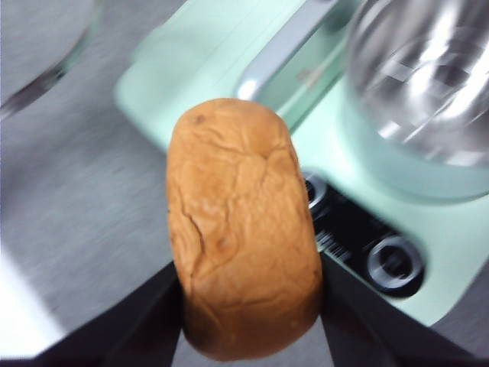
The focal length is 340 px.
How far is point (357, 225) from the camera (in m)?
0.275
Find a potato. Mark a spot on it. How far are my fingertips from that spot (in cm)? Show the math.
Where the fingertips would meet: at (253, 265), depth ≈ 12.3 cm
Potato: at (241, 225), depth ≈ 10.0 cm
Forward = object depth - fingertip depth = 10.0 - 12.3 = -2.3 cm
Right of the fingertips ≈ -0.4 cm
Down from the fingertips ≈ -1.7 cm
Distance = √(forward² + right² + down²) = √((-2.3)² + (-0.4)² + (-1.7)²) = 2.9 cm
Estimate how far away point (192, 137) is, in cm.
11.3
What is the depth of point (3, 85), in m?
0.493
